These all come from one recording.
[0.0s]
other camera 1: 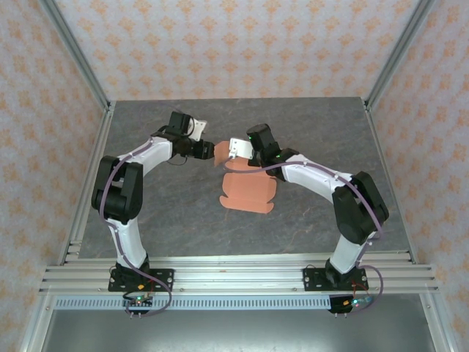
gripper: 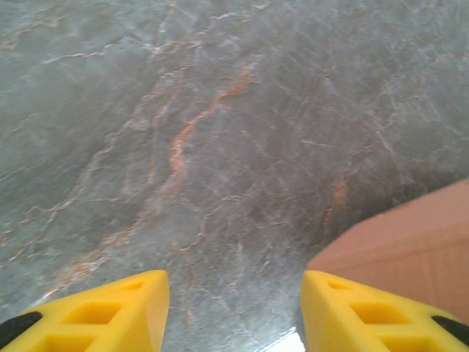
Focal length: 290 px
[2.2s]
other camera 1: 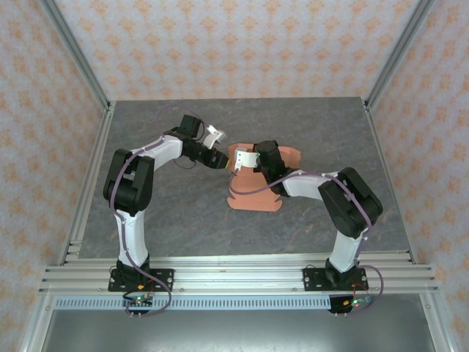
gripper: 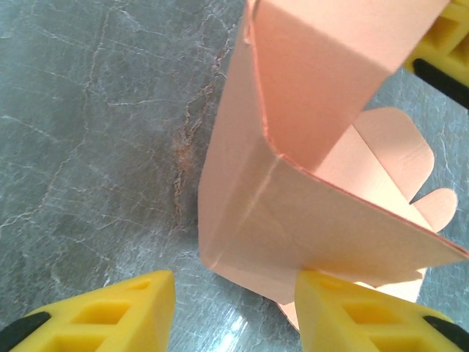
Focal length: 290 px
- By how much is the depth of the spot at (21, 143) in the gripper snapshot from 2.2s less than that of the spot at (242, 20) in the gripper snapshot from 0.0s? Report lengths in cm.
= 7.5
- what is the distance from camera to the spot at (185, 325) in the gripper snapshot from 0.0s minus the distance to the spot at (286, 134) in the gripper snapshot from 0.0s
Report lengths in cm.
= -4.0
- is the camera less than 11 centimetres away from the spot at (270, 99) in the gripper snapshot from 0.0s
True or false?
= false
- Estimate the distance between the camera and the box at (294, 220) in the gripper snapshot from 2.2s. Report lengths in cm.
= 7.1
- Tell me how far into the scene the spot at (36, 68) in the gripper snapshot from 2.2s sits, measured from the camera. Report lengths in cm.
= 12.8
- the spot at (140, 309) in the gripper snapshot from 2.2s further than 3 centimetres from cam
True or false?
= true
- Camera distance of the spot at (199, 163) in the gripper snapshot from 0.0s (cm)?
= 16.9
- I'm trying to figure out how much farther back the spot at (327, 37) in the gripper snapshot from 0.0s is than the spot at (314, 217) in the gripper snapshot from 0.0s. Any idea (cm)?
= 2.9
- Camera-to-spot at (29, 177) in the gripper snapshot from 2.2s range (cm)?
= 11.9
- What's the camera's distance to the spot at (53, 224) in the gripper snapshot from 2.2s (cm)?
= 12.0
